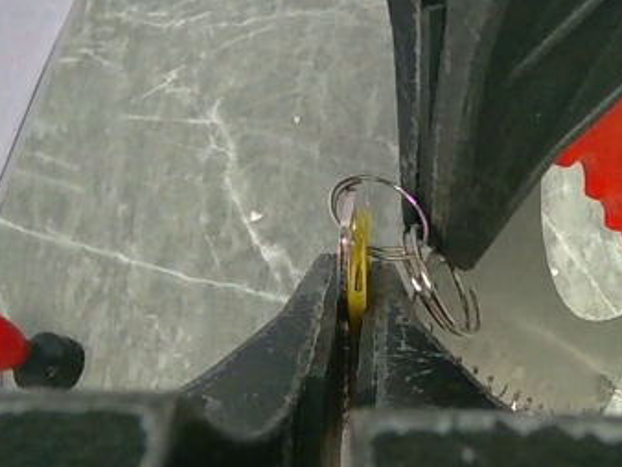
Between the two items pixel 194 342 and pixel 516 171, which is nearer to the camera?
pixel 516 171

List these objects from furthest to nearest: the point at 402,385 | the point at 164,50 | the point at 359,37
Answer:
the point at 164,50
the point at 359,37
the point at 402,385

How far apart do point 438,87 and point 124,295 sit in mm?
427

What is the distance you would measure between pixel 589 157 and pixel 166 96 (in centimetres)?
46.3

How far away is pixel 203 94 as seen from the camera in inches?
22.37

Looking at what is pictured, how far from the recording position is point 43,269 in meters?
0.564

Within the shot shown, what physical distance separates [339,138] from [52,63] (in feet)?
1.091

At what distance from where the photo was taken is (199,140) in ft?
1.799

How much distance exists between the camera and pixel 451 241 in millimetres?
131

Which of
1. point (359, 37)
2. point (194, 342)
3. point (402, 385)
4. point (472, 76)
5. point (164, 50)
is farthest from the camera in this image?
point (164, 50)

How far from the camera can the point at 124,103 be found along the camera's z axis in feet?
1.991

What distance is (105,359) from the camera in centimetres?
49.8

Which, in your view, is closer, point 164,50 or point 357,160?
point 357,160

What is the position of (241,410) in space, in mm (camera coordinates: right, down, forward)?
(-7, 18, 76)

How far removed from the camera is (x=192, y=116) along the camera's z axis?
22.17 inches

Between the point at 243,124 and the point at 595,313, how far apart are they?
289 millimetres

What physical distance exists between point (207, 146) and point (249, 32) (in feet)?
0.348

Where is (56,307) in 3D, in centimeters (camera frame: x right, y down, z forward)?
(-18.0, 5.2, 54.0)

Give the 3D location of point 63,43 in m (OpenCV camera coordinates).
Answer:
(-0.228, -0.178, 0.687)

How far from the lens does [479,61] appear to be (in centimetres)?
11.2

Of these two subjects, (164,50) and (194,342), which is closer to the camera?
(194,342)

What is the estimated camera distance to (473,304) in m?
0.149

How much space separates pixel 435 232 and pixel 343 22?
16.98 inches
